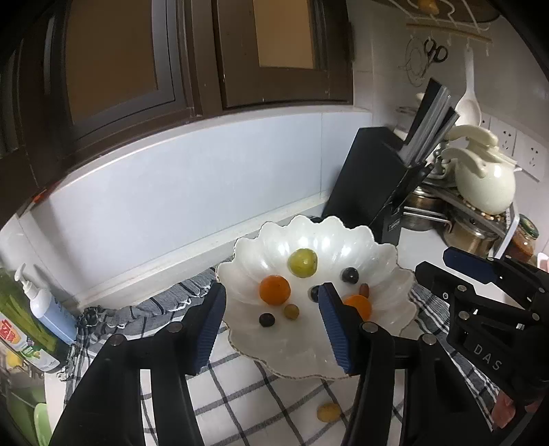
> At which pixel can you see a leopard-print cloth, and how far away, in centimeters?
no leopard-print cloth in view
> The spot at (194,379) vs the spot at (330,113), which is nearer the lens?
spot at (194,379)
> I'm trying to tell which is farther from the camera, the white scalloped bowl @ (308,355) or the spot at (354,123).
spot at (354,123)
> At which pixel can you see a small olive fruit, and how far away, in centimeters?
(292,311), 29cm
> Given 20cm, is the spot at (363,100) nearer the camera than that? Reply YES or NO.
NO
> Find a checked cloth. Give the pixel, then the depth in centimeters.
(260,398), 21cm
